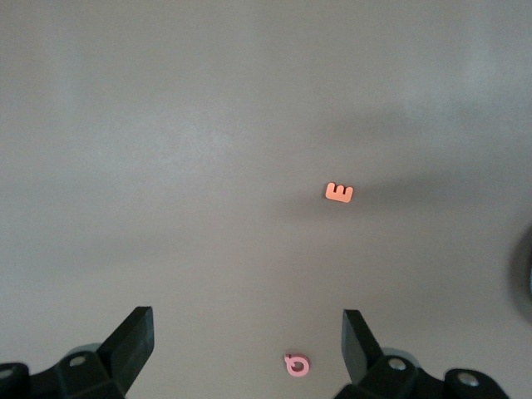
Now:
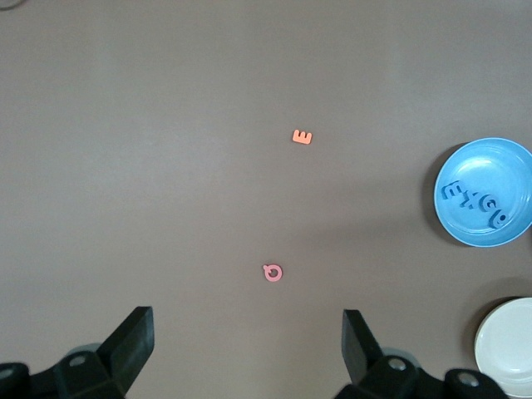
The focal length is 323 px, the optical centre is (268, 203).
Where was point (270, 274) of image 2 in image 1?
[294, 368]
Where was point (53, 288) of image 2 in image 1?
hidden
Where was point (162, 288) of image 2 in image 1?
[157, 379]
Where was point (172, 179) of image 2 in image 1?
[161, 247]
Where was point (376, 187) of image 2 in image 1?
[443, 259]
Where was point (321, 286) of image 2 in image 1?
hidden
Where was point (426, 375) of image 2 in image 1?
on the gripper
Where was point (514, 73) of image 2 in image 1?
out of view
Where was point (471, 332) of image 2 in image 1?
out of view
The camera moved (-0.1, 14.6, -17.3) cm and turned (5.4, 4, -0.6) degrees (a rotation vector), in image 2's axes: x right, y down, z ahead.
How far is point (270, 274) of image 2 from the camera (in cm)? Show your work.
In image 1: (294, 368)
Lens distortion: small
Without the rotation = (294, 368) rotated by (-5.4, -4, 0.6) degrees = (270, 408)
Parallax in y = 408 - 274 = 134 px
Pixels from centre = 408 - 203 = 205 px
Depth = (focal length × move down - pixels from centre × move ahead) / parallax = (323 × 14.6 - 205 × (-17.3)) / 134 = (4715.8 - (-3546.5)) / 134 = 8262.3 / 134 = 61.7 cm
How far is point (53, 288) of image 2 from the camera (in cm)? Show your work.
In image 1: hidden, so can't triangulate
Depth ≈ 62.0 cm
